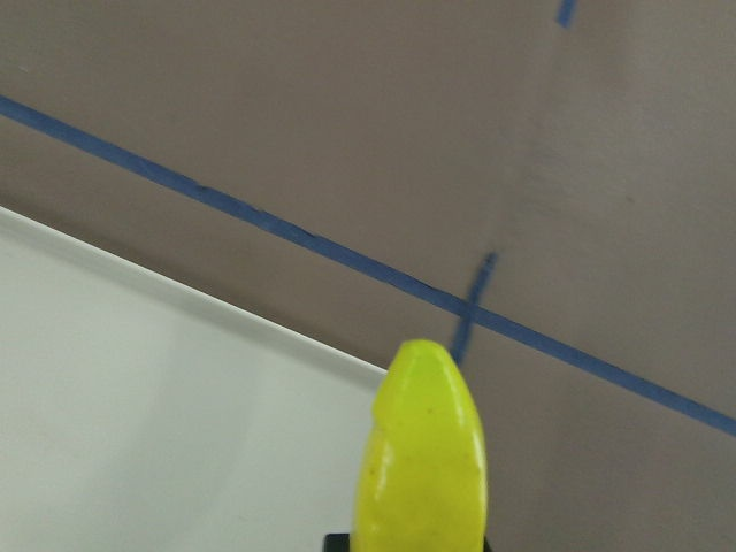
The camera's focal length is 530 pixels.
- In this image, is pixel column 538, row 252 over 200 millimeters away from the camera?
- yes
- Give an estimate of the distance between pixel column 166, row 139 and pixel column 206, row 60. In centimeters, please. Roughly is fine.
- I get 5 centimeters.
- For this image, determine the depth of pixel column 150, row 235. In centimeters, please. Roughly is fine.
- It's roughly 29 centimeters from the lens.
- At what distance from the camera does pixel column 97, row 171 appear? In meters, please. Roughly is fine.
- The camera is 0.29 meters from pixel column 97, row 171.
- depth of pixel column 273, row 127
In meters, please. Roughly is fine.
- I'd estimate 0.31 meters.
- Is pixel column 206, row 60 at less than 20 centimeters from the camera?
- no
